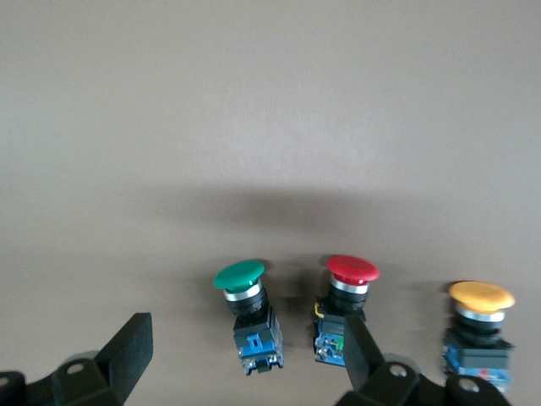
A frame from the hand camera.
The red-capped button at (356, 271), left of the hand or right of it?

Right, I think.

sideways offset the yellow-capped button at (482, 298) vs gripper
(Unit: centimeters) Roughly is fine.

Maybe 16 cm right.

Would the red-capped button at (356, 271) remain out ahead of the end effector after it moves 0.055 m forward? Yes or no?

yes

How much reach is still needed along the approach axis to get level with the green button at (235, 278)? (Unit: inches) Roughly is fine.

The green button at (235, 278) is 3 in ahead.

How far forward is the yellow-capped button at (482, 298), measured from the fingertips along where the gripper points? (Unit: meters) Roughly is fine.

0.07 m in the pointing direction.

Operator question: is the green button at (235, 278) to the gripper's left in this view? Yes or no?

yes

